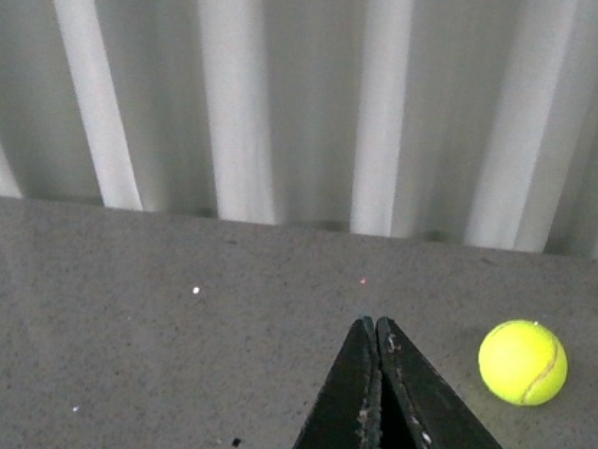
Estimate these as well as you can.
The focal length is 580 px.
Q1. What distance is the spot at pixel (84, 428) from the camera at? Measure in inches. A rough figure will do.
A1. about 18 in

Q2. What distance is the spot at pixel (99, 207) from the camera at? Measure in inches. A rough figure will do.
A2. about 28 in

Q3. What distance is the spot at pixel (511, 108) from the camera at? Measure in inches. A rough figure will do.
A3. about 22 in

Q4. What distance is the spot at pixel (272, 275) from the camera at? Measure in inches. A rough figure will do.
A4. about 24 in

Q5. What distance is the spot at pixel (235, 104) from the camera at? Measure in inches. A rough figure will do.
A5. about 23 in

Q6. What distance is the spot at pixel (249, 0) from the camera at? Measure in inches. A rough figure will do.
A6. about 20 in

